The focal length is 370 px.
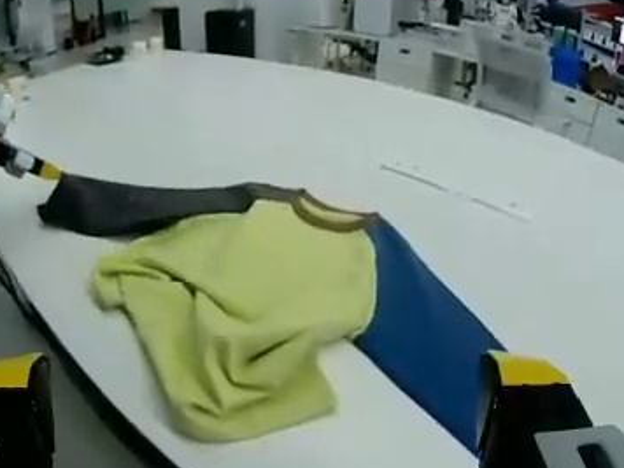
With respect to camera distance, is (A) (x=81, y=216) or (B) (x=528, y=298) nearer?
(B) (x=528, y=298)

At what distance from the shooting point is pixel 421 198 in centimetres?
58.9

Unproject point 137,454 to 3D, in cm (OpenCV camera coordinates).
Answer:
(-14.7, 20.4, 26.3)

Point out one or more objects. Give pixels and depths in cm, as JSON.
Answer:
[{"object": "garment", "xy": [237, 305], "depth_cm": 37.5}]

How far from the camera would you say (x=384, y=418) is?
0.29 meters

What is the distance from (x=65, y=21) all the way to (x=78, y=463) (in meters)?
6.73

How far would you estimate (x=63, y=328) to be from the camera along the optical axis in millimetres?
324

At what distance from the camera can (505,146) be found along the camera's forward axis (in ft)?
2.66

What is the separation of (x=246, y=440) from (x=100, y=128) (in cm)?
78.4

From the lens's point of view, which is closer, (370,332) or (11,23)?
(370,332)

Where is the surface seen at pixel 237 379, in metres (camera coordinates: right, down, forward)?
(-0.058, 0.122, 0.287)

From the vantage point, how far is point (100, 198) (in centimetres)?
47.8

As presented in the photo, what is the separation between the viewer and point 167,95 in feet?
3.14

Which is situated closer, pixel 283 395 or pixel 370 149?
pixel 283 395

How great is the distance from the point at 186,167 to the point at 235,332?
1.342 ft

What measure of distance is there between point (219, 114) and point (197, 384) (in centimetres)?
70.5

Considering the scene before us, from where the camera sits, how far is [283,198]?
0.55 metres

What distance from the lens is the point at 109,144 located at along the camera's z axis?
26.82 inches
